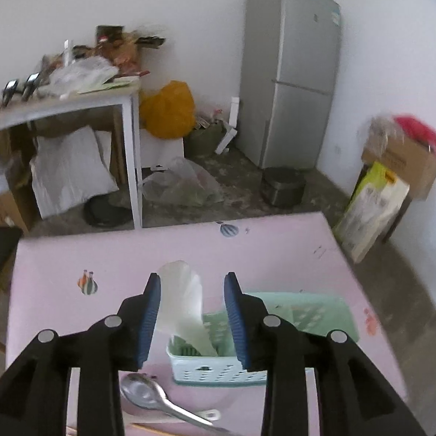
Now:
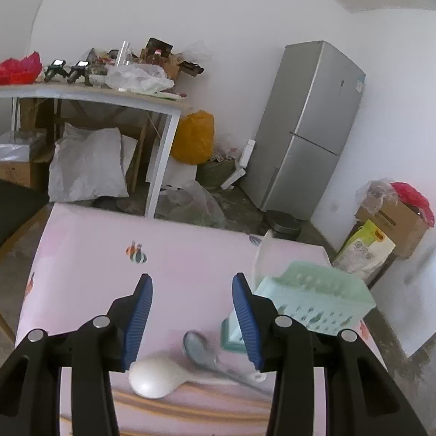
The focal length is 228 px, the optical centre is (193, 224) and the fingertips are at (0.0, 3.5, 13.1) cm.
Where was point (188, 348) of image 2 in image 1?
[127, 391]
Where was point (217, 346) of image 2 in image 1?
[168, 381]
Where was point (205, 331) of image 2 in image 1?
[157, 364]
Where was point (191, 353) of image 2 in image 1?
[131, 396]
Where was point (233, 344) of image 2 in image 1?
[183, 380]
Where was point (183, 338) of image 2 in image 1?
[122, 381]
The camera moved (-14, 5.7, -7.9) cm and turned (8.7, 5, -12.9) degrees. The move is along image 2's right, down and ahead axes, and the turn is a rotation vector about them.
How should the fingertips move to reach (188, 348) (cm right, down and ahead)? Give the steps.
Match in image 1: (127, 391)
Lens distortion: too large to triangulate
Estimated depth ≈ 25.7 cm
Right of the camera ≈ -0.7 cm
Down from the camera ≈ 15.7 cm
Offset = (right, down, depth) − fingertips = (-0.7, 15.7, 25.7) − (0.0, 3.5, 13.1) = (-0.7, 12.2, 12.6) cm
Would closing now pinch that exact spot? no
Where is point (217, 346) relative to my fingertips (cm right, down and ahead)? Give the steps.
Match in image 1: (168, 381)
Lens distortion: too large to triangulate
Estimated depth ≈ 29.6 cm
Right of the camera ≈ 3.5 cm
Down from the camera ≈ 17.7 cm
Offset = (right, down, depth) − fingertips = (3.5, 17.7, 29.6) − (0.0, 3.5, 13.1) = (3.5, 14.2, 16.5) cm
Would closing now pinch that exact spot? no
